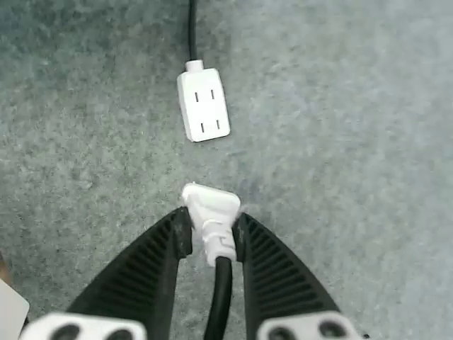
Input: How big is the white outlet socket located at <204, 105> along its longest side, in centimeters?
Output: 6.2 centimeters
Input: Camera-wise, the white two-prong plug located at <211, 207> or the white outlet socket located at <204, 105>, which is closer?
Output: the white two-prong plug
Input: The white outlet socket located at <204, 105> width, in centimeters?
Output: 3.6 centimeters
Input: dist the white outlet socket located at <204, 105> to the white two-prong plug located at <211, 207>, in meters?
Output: 0.135 meters
